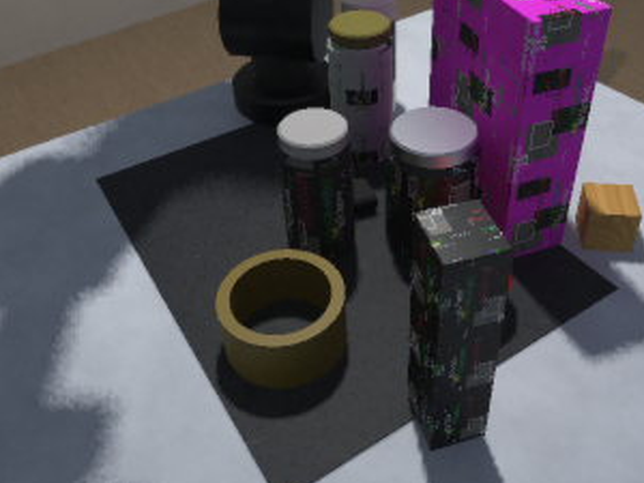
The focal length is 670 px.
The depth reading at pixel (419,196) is 0.531 metres.
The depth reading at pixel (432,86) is 0.615 metres.
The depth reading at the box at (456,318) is 0.369 metres.
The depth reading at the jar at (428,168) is 0.515 metres.
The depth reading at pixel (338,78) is 0.623 metres.
